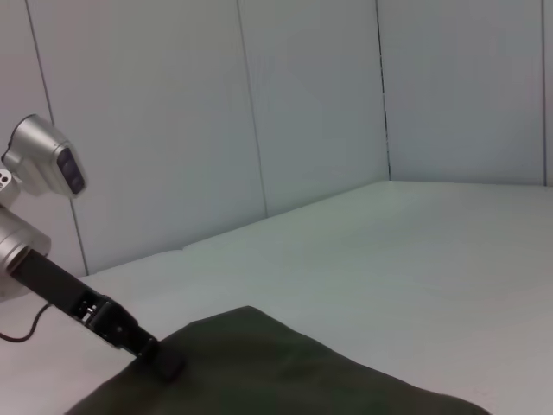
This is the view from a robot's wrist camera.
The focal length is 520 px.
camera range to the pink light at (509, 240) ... Not in view.
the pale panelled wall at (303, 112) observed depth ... 110.2 cm.
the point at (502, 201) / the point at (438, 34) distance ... 37.7 cm.
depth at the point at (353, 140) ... 120.3 cm.
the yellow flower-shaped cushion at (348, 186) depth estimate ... Yellow flower-shaped cushion not visible.
